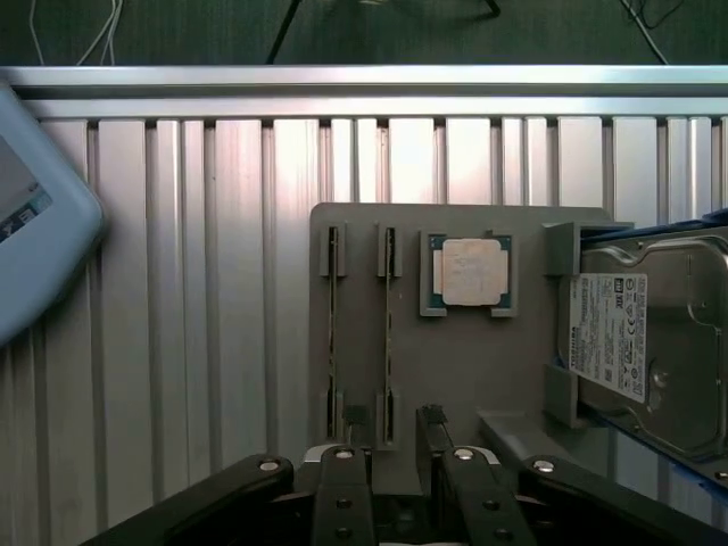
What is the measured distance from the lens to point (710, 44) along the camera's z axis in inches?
45.64

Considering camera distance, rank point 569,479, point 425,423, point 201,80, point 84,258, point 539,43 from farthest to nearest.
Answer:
1. point 539,43
2. point 201,80
3. point 84,258
4. point 425,423
5. point 569,479

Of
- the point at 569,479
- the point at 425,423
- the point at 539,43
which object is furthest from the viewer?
the point at 539,43

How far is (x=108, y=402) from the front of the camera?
30.4 centimetres

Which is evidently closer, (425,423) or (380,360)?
(425,423)

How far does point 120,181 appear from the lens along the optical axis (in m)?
0.305

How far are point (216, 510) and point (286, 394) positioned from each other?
228 millimetres

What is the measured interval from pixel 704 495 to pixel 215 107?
44.3cm

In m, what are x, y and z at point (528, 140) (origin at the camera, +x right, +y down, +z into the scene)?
(0.116, -0.097, 0.313)

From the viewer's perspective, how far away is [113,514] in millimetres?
305

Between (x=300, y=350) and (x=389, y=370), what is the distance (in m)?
0.062

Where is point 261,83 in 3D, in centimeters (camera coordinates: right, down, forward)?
(-7.0, -13.4, 30.7)

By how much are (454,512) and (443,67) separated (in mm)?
297

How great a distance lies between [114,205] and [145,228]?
26 millimetres

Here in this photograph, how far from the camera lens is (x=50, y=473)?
0.304 m

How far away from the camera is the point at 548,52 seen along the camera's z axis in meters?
1.139

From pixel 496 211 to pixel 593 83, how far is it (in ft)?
0.382

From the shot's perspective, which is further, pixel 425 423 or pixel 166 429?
pixel 166 429

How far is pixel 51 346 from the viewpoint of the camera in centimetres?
30.3

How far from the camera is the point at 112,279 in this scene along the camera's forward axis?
30.4cm

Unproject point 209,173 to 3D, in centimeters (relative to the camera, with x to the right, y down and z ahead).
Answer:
(-10.6, -7.3, 31.1)

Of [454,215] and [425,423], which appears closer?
[425,423]

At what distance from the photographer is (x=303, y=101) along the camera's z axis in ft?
1.014
